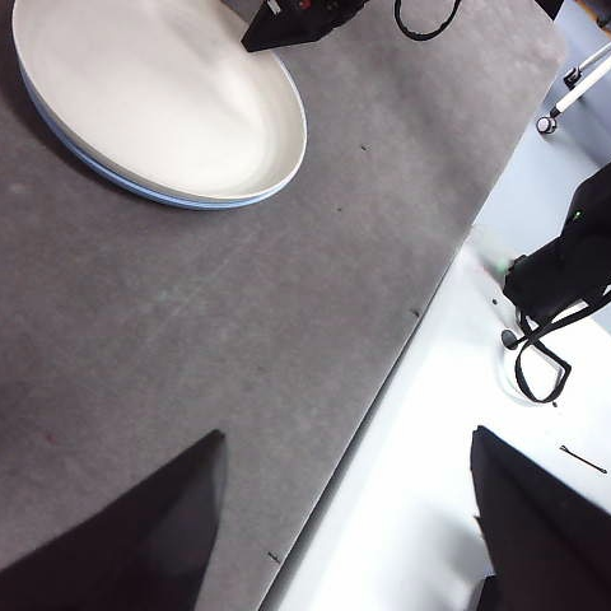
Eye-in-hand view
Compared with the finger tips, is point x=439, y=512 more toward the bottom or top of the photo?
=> Point x=439, y=512 is closer to the bottom edge than the finger tips.
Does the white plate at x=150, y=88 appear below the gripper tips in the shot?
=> No.
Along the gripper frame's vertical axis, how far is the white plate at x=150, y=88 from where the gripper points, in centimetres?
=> Move 7.2 cm up.
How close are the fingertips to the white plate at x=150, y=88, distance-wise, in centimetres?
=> Around 37.7 cm, I'd say.
